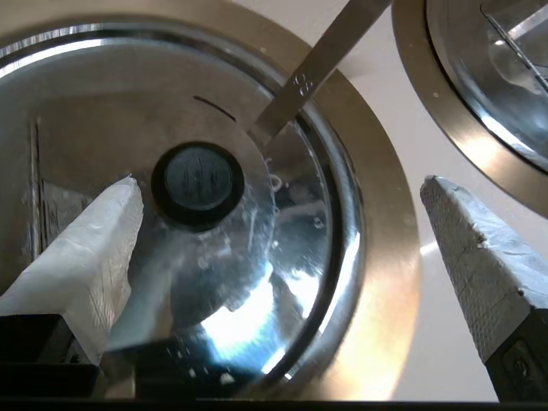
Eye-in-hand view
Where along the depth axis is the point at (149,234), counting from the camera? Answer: 18.3 centimetres
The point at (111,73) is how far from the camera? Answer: 21.0 centimetres
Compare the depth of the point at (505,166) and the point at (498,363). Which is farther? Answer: the point at (505,166)
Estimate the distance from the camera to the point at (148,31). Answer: 22.1 centimetres
